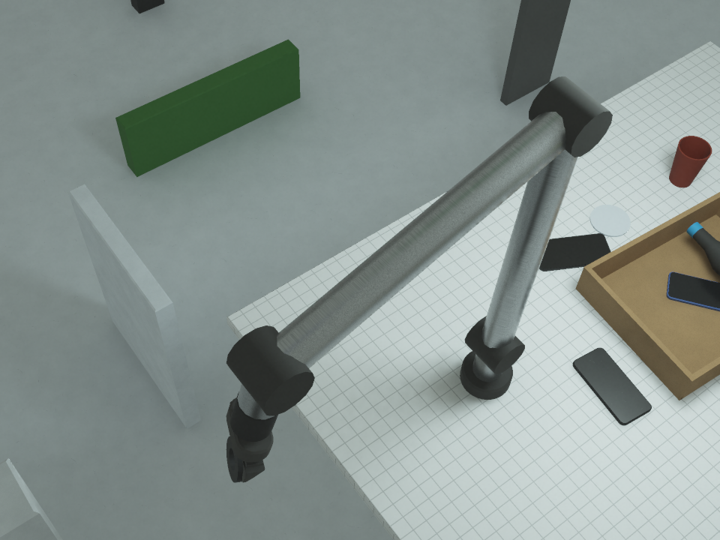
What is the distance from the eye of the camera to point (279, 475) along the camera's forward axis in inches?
102.49

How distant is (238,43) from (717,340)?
242.7cm

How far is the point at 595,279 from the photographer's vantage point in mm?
1803

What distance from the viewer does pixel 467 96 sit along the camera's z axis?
352.4 centimetres

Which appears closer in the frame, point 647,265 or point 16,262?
point 647,265

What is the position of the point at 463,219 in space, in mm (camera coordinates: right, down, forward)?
(128, -63, 1141)

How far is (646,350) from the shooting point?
5.768ft

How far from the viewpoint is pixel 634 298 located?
186.6cm

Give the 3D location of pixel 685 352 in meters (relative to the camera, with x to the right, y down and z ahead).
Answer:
(0.634, 0.161, 1.794)

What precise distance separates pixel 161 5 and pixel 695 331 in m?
2.73

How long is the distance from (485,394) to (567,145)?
2.129 feet

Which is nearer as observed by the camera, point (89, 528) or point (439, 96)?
point (89, 528)

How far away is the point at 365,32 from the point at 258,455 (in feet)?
9.21

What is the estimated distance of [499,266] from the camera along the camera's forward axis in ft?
6.25

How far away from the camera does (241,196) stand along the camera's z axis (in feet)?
10.49

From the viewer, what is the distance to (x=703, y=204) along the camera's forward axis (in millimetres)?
1923

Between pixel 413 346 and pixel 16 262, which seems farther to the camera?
pixel 16 262
